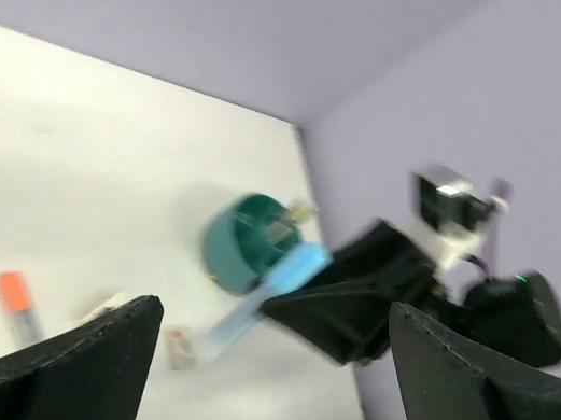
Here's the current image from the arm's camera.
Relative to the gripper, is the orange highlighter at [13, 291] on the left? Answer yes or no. Yes
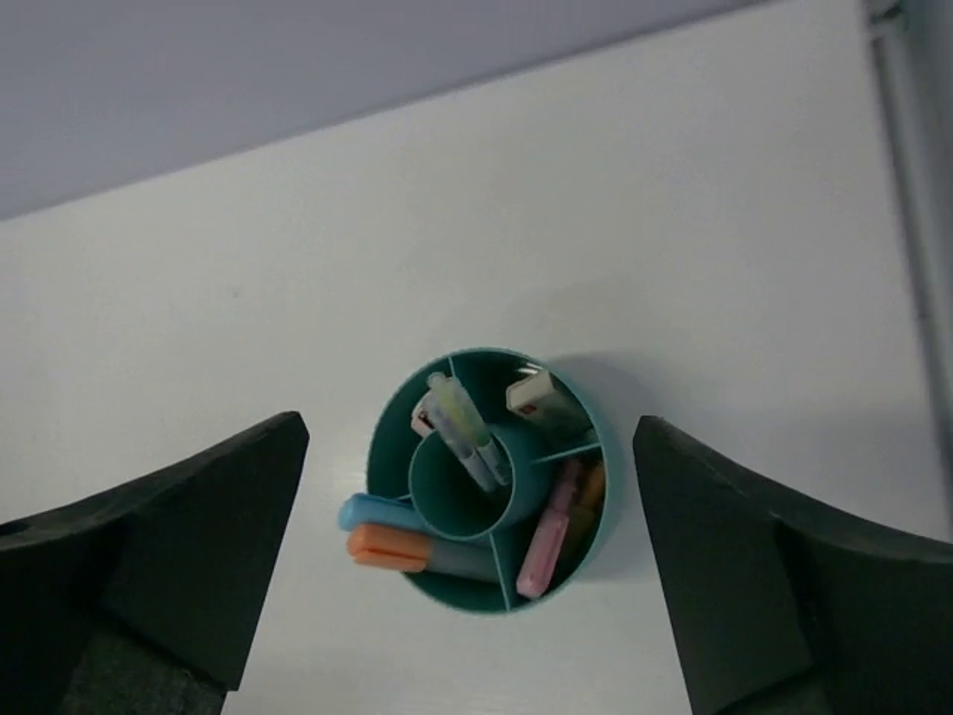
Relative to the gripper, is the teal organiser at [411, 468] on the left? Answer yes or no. Yes
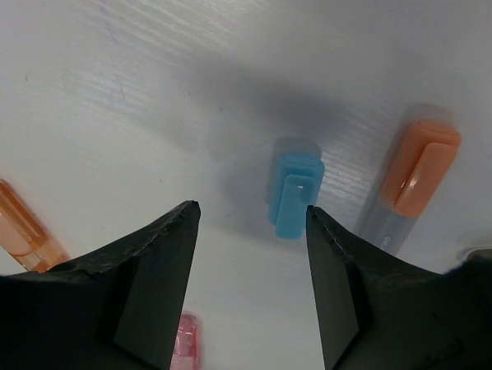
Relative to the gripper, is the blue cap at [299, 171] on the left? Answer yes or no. No
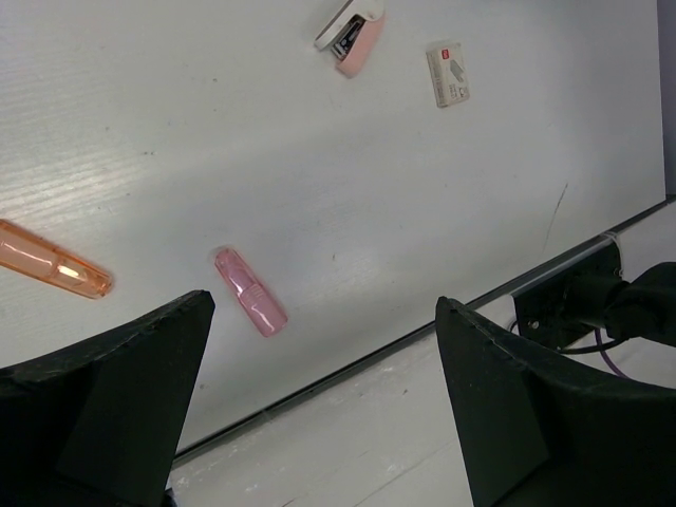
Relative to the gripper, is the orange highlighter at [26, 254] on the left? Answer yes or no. Yes
